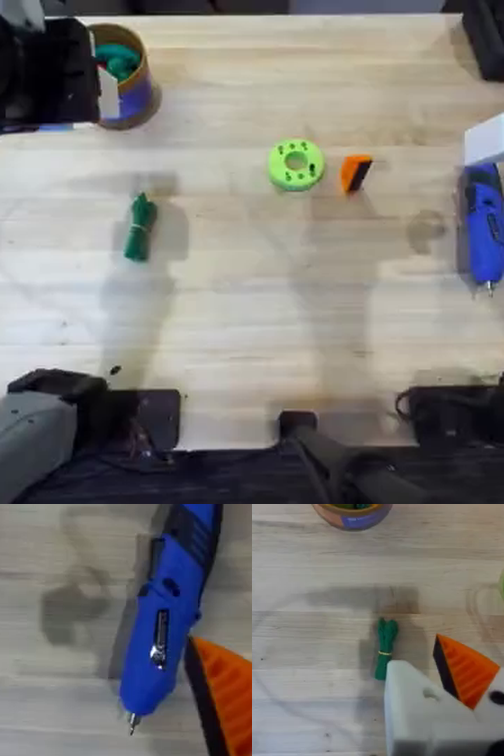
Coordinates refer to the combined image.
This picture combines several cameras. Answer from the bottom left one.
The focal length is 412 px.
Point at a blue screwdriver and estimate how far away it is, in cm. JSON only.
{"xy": [172, 603], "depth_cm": 33.0}
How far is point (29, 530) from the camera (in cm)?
36.1
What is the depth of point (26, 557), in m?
0.367
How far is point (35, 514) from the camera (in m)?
0.358
